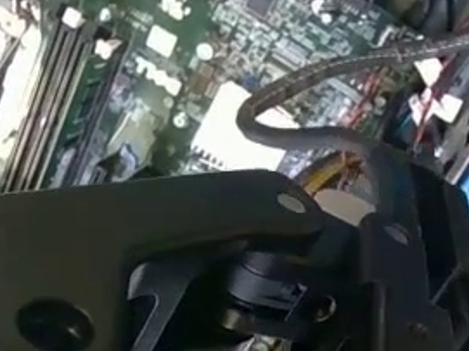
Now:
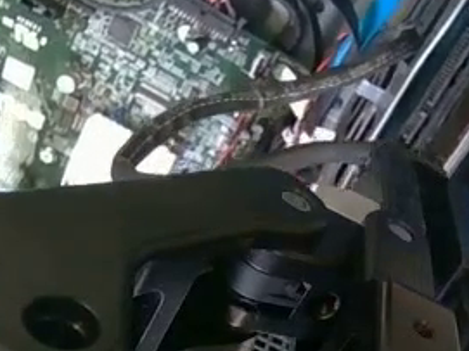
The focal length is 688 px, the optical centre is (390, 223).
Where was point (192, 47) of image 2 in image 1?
[326, 18]
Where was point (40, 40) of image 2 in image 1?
[184, 10]
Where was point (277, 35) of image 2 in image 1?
[405, 11]
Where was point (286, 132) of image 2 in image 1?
[413, 99]
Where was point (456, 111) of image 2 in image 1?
out of view
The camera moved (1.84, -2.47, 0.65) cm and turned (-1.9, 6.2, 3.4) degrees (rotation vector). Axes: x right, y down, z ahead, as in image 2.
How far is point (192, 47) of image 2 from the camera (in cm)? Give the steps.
Same point in image 1: (326, 18)
Lens distortion: small
Corrected for the turn = (326, 18) rotated by (1.9, -6.2, -3.4) degrees = (236, -4)
Parallax in y = -4 − 47 = -51 px
Pixels from centre = -4 − 223 = -227 px
Depth = (focal length × move down − pixels from centre × move ahead) / parallax = (688 × (-2.47) − (-227) × 0.65) / (-51) = (-1699.36 − (-147.55)) / (-51) = -1551.81 / (-51) = 30.4 cm
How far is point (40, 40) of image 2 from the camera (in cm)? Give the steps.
Same point in image 1: (184, 10)
Lens distortion: small
Corrected for the turn = (184, 10) rotated by (1.9, -6.2, -3.4) degrees = (83, -9)
Parallax in y = -9 − 40 = -49 px
Pixels from centre = -9 − 223 = -232 px
Depth = (focal length × move down − pixels from centre × move ahead) / parallax = (688 × (-2.47) − (-232) × 0.65) / (-49) = (-1699.36 − (-150.8)) / (-49) = -1548.56 / (-49) = 31.6 cm
